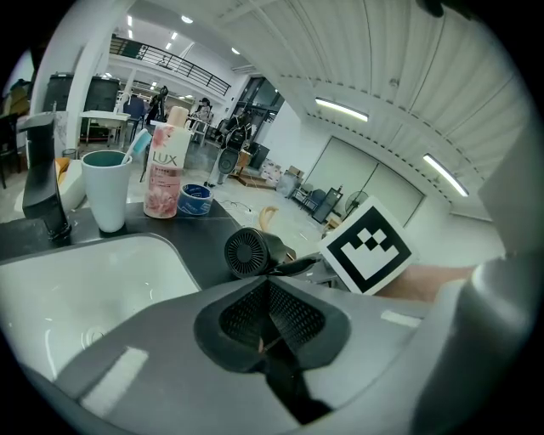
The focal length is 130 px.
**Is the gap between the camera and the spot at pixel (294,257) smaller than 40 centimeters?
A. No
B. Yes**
A.

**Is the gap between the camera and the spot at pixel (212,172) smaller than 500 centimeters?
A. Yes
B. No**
A.

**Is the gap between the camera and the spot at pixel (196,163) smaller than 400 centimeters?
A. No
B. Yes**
B.

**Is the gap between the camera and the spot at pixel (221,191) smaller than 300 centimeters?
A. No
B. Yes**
B.

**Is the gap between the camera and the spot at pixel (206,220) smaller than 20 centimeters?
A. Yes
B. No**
B.

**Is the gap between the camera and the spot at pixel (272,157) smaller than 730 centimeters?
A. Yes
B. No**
A.

